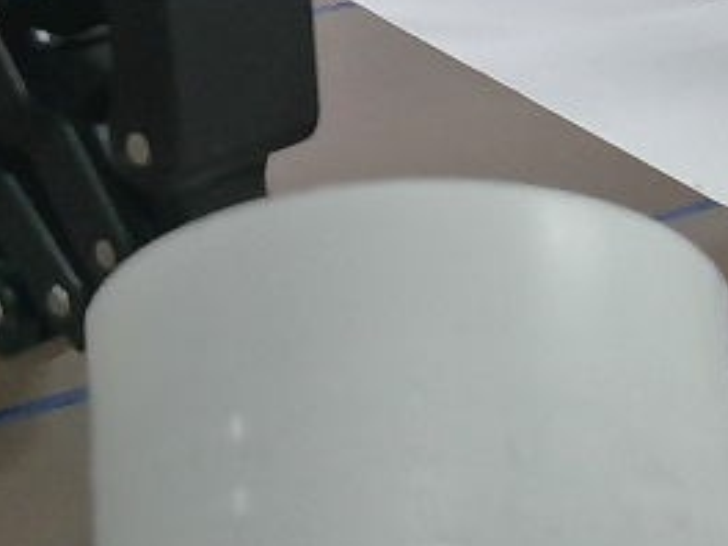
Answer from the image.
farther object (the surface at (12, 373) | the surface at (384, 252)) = The surface at (12, 373).
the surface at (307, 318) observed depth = 14.0 cm.
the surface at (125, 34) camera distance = 18.0 cm.
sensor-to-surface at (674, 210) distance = 83.4 cm.
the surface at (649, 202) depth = 84.2 cm.
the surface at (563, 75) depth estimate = 130.7 cm.
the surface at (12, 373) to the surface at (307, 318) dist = 49.1 cm.
